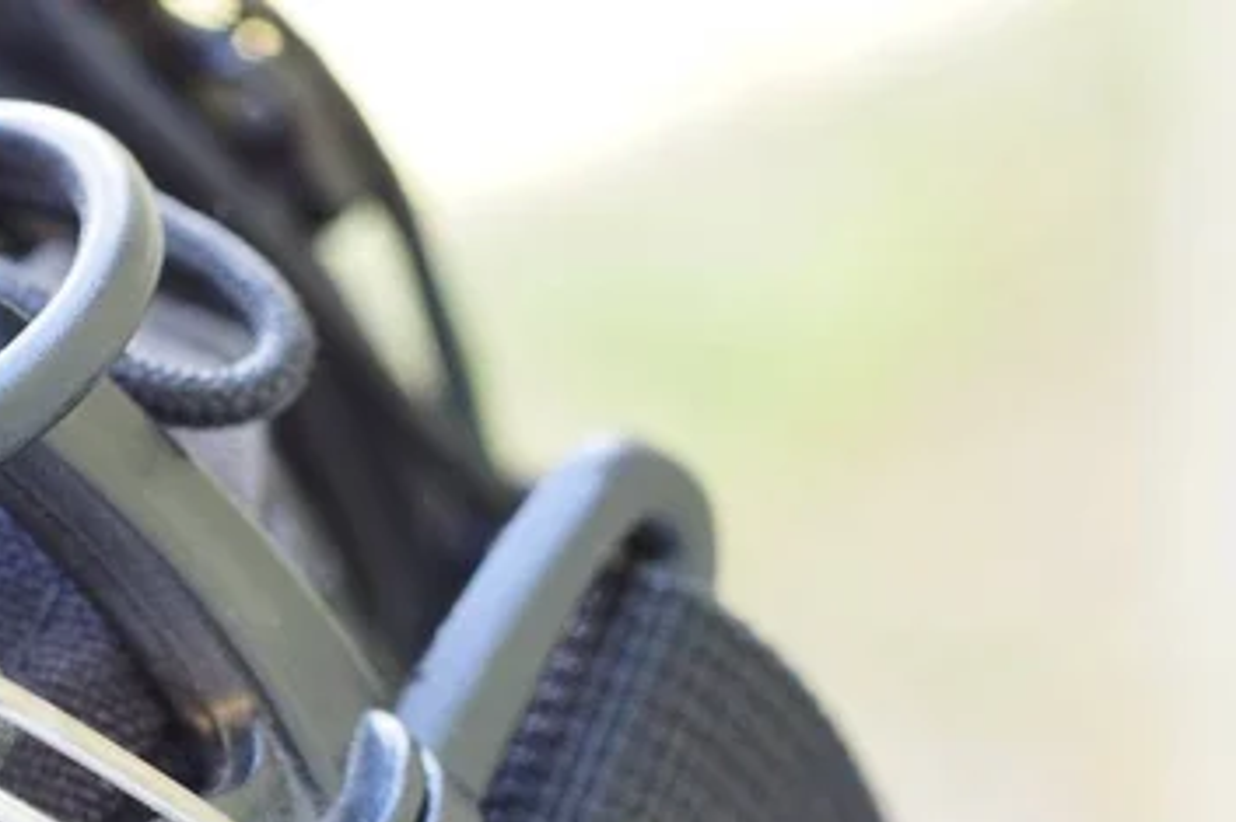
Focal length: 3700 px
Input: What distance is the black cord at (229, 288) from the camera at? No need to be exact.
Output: 254 mm
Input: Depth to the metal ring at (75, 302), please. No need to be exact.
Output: 222 mm
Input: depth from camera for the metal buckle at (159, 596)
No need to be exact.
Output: 238 mm
